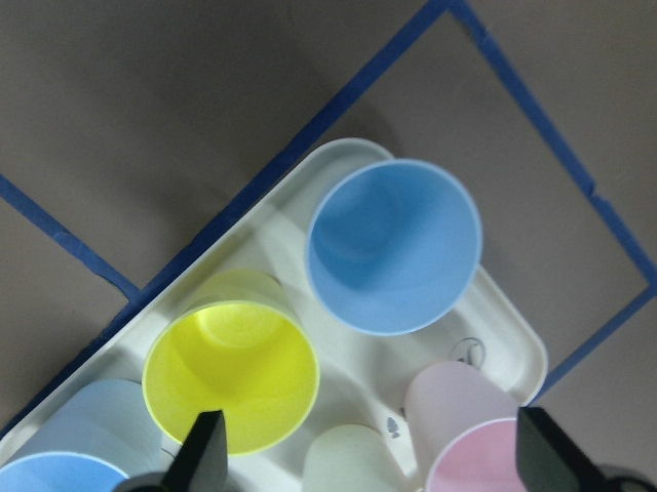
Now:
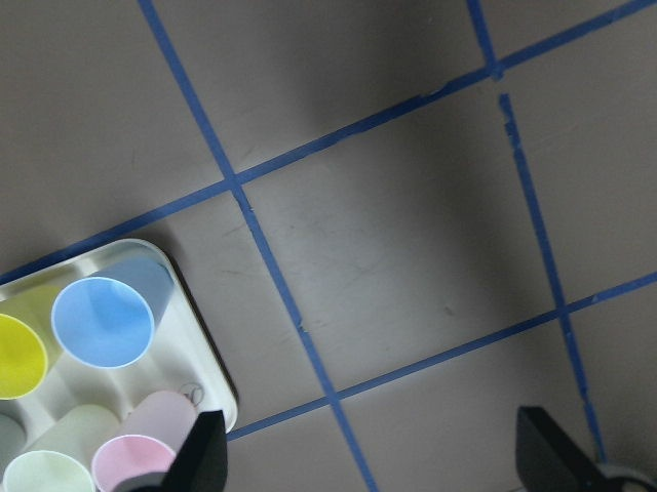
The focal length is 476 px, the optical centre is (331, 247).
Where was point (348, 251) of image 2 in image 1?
out of view
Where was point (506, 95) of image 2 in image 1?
out of view
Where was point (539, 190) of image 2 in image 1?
out of view
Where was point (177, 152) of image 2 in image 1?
out of view
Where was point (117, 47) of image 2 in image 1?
out of view
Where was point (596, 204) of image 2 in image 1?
out of view
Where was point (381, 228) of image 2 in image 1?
out of view
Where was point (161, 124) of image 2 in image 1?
out of view
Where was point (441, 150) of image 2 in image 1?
out of view
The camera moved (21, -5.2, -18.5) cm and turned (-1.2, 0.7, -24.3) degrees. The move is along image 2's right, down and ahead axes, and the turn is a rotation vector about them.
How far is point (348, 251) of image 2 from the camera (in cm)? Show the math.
Same point in image 1: out of view, so can't triangulate
Estimated depth: about 44.1 cm
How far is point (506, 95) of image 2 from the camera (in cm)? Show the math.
Same point in image 1: out of view, so can't triangulate
Estimated depth: about 40.4 cm
